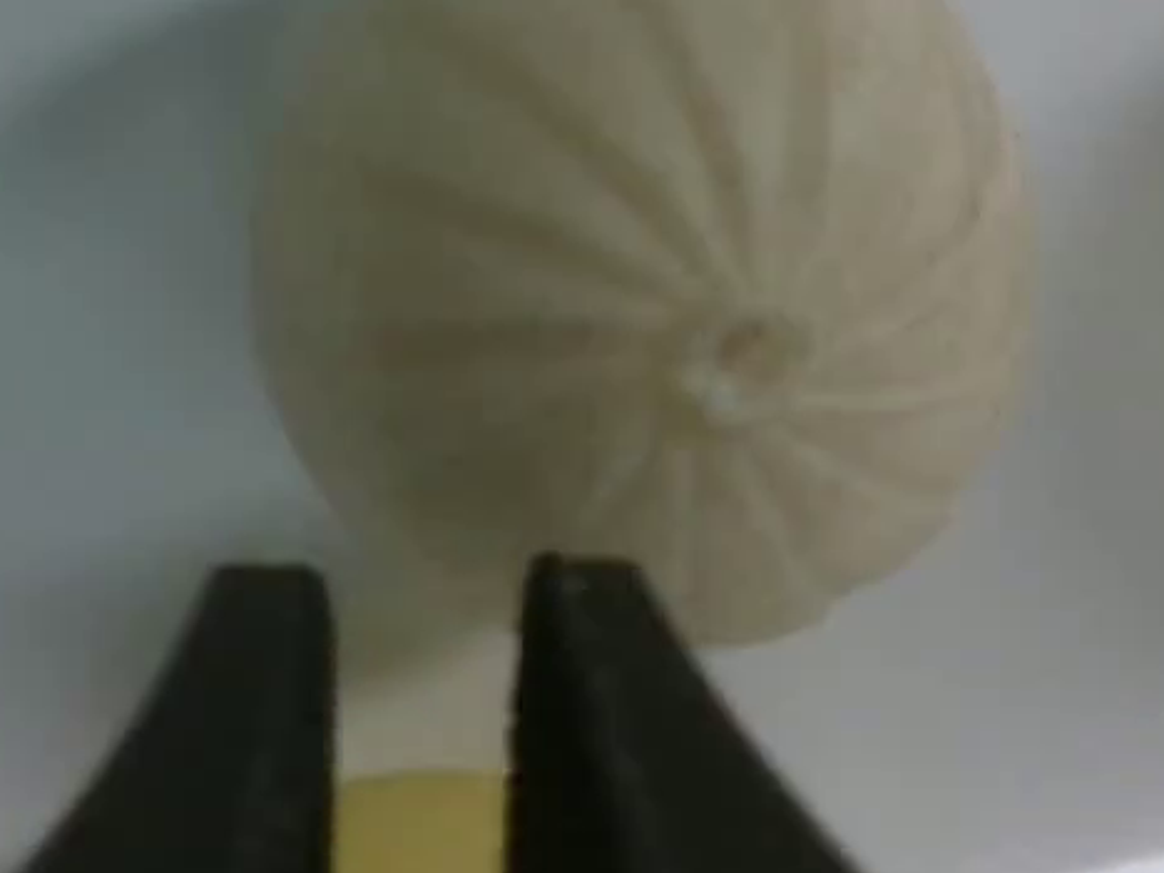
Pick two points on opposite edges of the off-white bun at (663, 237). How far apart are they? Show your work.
Real size ≈ 5.0 cm
Opposite edges: (281, 111), (1018, 354)
Size in the image = sqrt((1018 - 281)^2 + (354 - 111)^2) = 776 px
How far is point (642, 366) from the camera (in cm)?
13.0
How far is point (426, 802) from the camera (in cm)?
15.8
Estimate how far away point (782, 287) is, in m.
0.128
